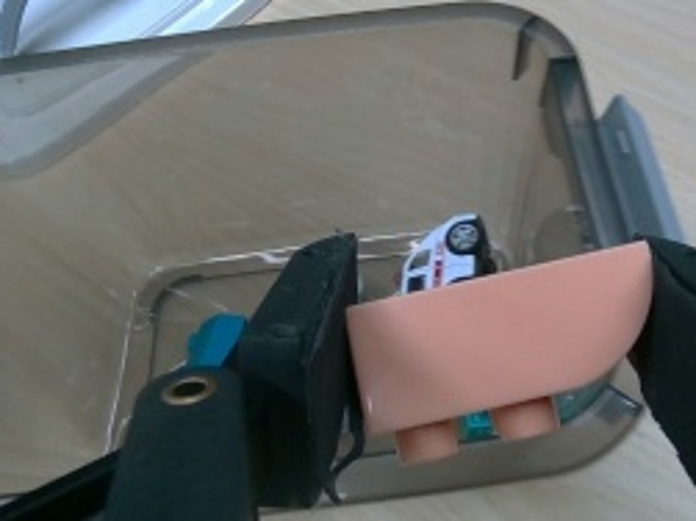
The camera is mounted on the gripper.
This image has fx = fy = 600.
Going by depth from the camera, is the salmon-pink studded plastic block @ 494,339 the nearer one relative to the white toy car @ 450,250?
Yes.
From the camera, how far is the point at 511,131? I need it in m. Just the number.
0.242
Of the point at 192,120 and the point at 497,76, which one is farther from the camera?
point at 192,120
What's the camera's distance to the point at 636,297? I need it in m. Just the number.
0.088
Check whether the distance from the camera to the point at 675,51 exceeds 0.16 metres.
Yes.
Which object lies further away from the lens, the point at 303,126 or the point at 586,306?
point at 303,126
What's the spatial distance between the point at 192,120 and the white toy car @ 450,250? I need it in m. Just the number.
0.122
